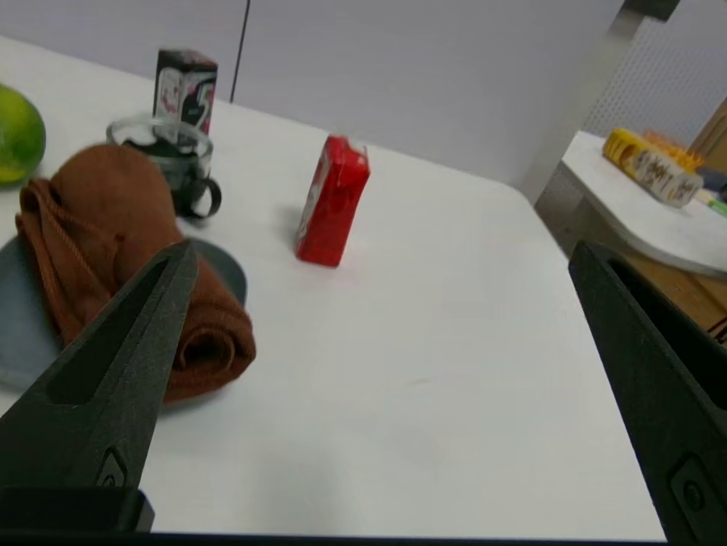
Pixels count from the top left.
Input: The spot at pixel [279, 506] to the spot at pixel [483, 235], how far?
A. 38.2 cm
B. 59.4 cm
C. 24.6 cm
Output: A
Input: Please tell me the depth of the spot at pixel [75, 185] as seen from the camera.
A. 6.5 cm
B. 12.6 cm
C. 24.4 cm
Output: C
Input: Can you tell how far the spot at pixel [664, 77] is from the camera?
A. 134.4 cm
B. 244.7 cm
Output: A
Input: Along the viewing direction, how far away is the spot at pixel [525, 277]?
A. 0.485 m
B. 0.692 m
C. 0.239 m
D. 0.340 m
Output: A
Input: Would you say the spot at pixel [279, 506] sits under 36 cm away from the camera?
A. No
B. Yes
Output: B
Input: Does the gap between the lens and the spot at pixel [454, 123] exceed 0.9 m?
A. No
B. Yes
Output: A
